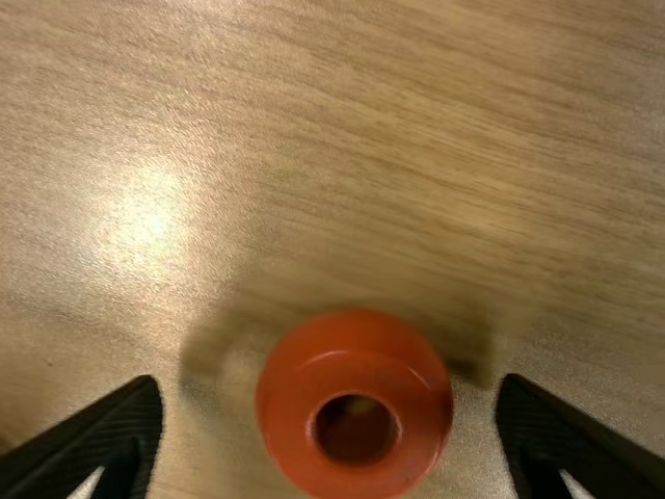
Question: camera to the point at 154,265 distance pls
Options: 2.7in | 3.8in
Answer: 3.8in

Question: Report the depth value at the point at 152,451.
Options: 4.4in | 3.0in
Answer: 3.0in

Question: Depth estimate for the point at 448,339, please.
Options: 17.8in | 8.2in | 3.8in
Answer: 3.8in

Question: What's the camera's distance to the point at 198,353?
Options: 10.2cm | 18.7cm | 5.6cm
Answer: 10.2cm

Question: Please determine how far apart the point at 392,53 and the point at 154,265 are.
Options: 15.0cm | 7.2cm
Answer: 7.2cm

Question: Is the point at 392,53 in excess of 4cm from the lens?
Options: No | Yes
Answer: Yes

